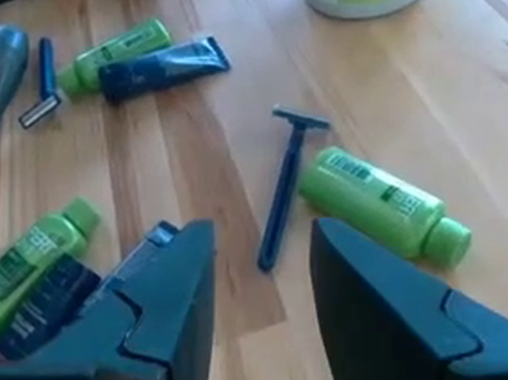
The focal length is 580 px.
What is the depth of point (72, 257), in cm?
34.3
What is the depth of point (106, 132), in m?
0.44
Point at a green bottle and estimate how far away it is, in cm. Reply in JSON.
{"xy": [396, 213], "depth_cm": 30.7}
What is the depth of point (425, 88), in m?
0.39
